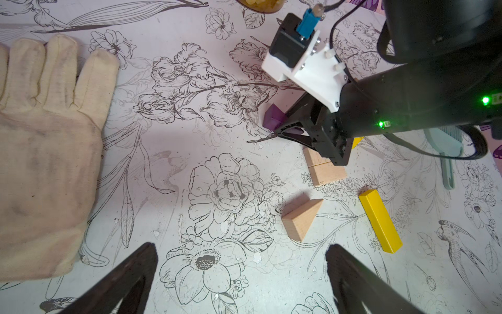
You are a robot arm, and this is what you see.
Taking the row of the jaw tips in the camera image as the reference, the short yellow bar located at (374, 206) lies above it.
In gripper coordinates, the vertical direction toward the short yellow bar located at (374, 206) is down.
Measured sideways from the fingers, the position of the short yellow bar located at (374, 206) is 218 mm to the right.
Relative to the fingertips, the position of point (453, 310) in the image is lower.
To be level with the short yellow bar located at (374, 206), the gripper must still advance 160 mm.
